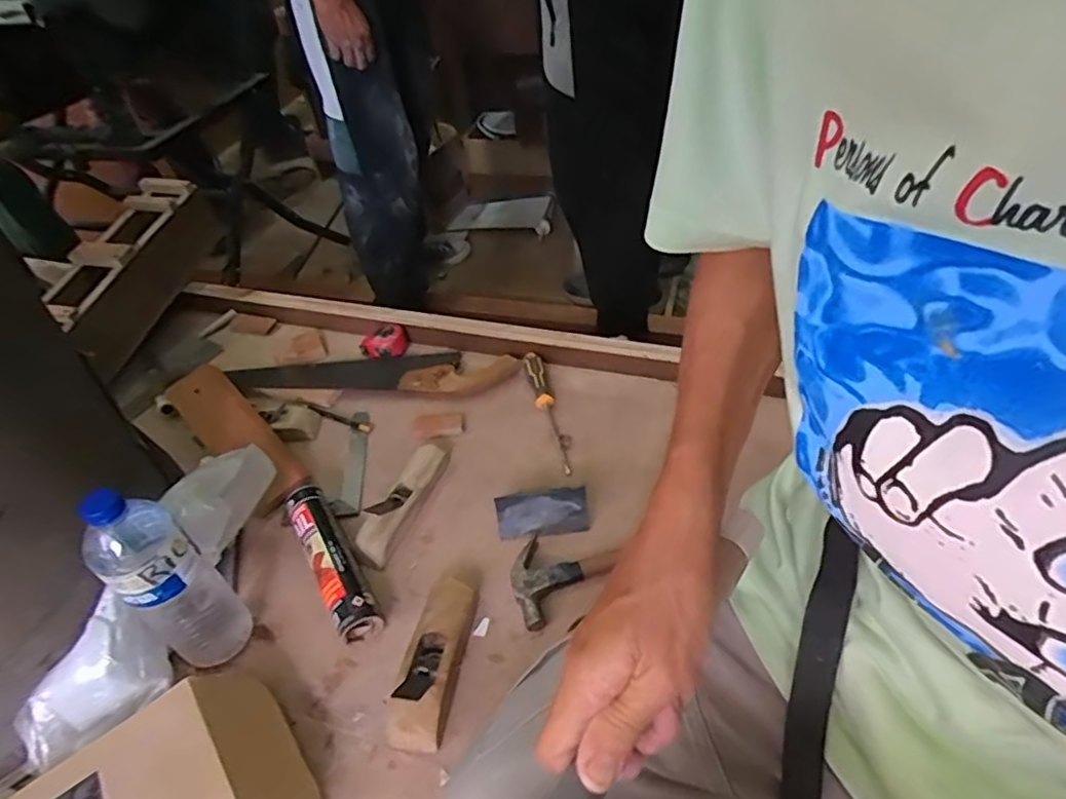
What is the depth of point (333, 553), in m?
0.750
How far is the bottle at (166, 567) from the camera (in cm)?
63.5
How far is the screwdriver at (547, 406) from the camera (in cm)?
94.6
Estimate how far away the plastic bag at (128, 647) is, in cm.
68.0
